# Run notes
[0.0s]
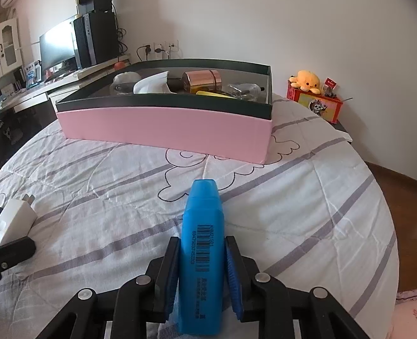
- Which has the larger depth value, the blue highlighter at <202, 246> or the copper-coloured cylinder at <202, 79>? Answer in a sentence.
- The copper-coloured cylinder is deeper.
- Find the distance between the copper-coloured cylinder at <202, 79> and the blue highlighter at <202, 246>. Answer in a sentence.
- It comes to 253 mm.
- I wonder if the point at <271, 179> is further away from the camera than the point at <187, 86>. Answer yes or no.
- no
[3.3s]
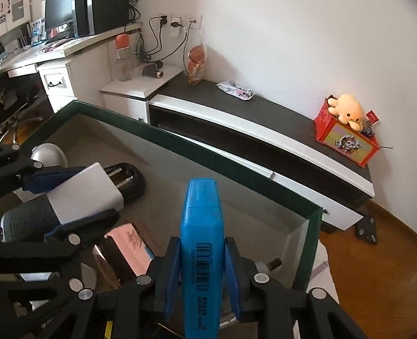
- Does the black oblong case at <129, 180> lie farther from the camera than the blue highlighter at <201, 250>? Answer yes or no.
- yes
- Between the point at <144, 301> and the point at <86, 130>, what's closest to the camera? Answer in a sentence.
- That's the point at <144, 301>.
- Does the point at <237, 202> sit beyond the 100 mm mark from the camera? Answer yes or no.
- yes
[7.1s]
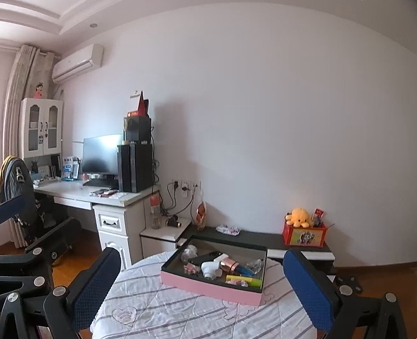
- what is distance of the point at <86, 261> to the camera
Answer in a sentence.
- I'd say 1474 mm.
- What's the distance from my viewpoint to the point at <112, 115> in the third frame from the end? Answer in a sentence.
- I'd estimate 190 mm.
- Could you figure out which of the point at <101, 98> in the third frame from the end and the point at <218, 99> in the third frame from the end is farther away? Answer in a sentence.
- The point at <101, 98> in the third frame from the end is more distant.
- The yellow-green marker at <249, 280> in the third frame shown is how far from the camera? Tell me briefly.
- Roughly 468 mm from the viewpoint.
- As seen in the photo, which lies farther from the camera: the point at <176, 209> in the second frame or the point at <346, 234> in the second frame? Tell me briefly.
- The point at <346, 234> in the second frame, by depth.
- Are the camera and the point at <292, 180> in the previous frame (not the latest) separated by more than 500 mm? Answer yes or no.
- yes
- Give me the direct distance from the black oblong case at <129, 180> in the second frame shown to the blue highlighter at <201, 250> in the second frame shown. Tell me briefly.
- About 103 mm.
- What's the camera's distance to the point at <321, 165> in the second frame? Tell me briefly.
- 730 mm or so.
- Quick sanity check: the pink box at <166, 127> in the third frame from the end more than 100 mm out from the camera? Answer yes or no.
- yes
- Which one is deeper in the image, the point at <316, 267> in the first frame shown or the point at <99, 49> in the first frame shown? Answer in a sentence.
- My answer is the point at <99, 49> in the first frame shown.
